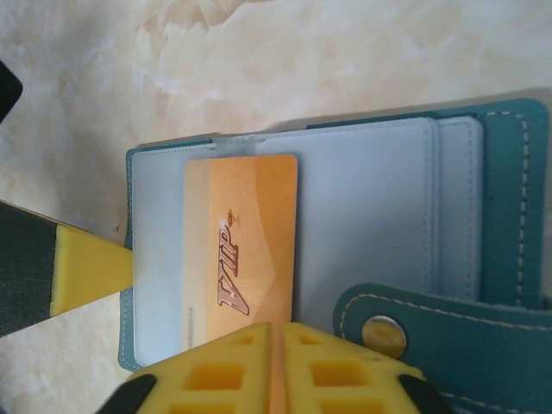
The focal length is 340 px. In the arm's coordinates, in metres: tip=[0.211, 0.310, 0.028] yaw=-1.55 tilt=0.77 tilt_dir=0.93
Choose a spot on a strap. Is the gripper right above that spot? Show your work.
Strap: at (484, 354)
Where the gripper would land: (303, 326)
Error right in the picture ≈ 0.048 m
Error up in the picture ≈ 0.008 m, ignoring height (the point only appears below the landing spot because of the viewpoint)
Picture right, in the arm's axes = (cos(yaw), sin(yaw)) = (cos(-1.55), sin(-1.55)) = (0.021, -1.000)
Picture up, in the arm's axes = (-sin(yaw), cos(yaw)) = (1.000, 0.021)
Move = error right * picture right + error up * picture up = 0.048 * (0.021, -1.000) + 0.008 * (1.000, 0.021) = (0.009, -0.048) m
New position = tip + move = (0.211, 0.310) + (0.009, -0.048) = (0.220, 0.262) m
Length of the move = sqrt(0.009^2 + (-0.048)^2) = 0.049 m
Lined up (within 0.02 m)? 0.049 >= 0.02, so no
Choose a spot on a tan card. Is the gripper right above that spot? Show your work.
Tan card: at (240, 200)
Where the gripper would land: (303, 326)
Error right in the picture ≈ -0.020 m
Error up in the picture ≈ 0.038 m
Picture right, in the arm's axes = (cos(yaw), sin(yaw)) = (cos(-1.55), sin(-1.55)) = (0.021, -1.000)
Picture up, in the arm's axes = (-sin(yaw), cos(yaw)) = (1.000, 0.021)
Move = error right * picture right + error up * picture up = -0.020 * (0.021, -1.000) + 0.038 * (1.000, 0.021) = (0.038, 0.021) m
New position = tip + move = (0.211, 0.310) + (0.038, 0.021) = (0.249, 0.331) m
Length of the move = sqrt(0.038^2 + 0.021^2) = 0.043 m
Lined up (within 0.02 m)? 0.043 >= 0.02, so no
